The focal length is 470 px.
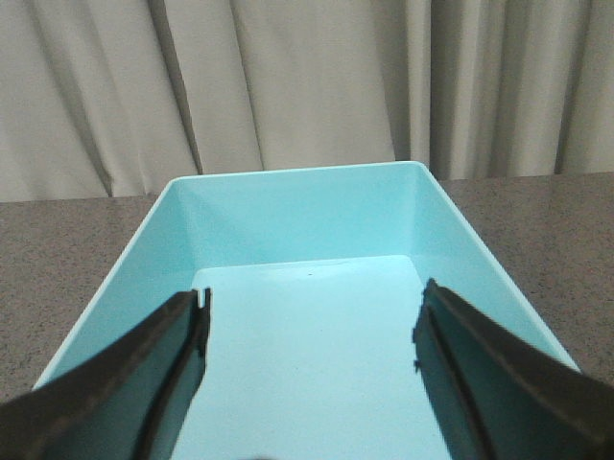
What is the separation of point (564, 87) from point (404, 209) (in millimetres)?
325

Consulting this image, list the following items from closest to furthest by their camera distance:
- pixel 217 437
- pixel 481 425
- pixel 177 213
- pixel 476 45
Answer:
pixel 481 425 < pixel 217 437 < pixel 177 213 < pixel 476 45

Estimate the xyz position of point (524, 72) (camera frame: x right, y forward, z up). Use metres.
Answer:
(0.282, 0.618, 0.178)

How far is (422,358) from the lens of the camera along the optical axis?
4.46 inches

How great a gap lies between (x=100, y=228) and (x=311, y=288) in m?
0.308

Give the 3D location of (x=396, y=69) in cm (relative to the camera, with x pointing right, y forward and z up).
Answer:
(11.5, 61.3, 18.1)

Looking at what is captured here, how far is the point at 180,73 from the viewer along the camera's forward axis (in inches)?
23.41

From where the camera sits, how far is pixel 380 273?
0.455m

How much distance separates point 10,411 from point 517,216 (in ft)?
1.849

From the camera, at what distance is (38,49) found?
0.587 m

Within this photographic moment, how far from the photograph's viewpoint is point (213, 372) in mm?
356

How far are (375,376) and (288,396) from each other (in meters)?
0.064

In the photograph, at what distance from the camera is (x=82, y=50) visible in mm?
587

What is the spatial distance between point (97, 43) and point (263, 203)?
322 millimetres

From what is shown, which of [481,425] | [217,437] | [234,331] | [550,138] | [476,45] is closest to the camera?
[481,425]

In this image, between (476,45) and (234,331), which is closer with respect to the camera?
(234,331)

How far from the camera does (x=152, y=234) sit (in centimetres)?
37.7

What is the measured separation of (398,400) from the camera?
32.1cm

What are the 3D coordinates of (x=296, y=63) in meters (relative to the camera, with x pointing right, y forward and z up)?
(-0.014, 0.602, 0.185)

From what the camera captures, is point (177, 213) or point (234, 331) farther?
point (177, 213)

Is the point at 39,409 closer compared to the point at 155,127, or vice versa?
the point at 39,409

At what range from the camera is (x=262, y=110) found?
2.068 ft

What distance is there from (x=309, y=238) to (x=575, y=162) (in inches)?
17.28
